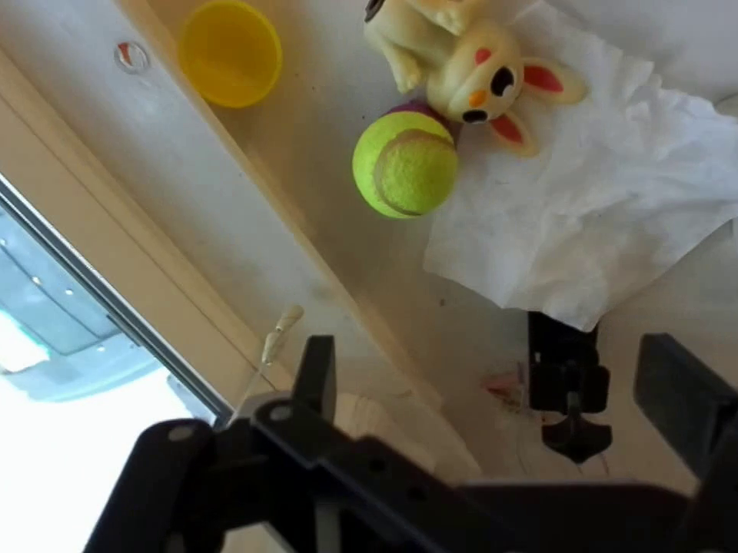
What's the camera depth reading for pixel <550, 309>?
Roughly 37.2 centimetres from the viewpoint.
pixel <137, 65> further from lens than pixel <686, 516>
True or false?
true
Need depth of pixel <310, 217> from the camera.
Pixel <310, 217> sits about 43.7 centimetres away.
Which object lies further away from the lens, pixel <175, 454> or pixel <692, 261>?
Farther: pixel <692, 261>
